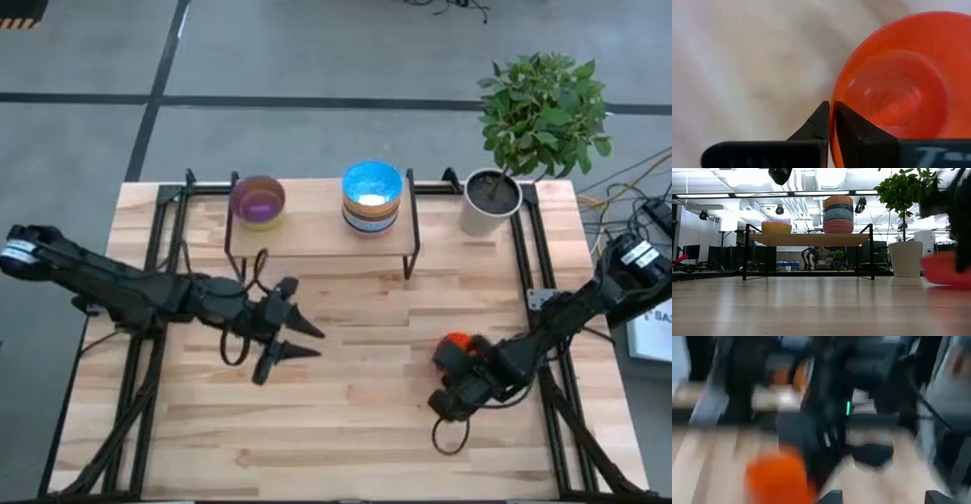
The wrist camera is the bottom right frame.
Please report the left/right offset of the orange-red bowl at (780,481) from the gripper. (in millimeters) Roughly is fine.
Left 129 mm.
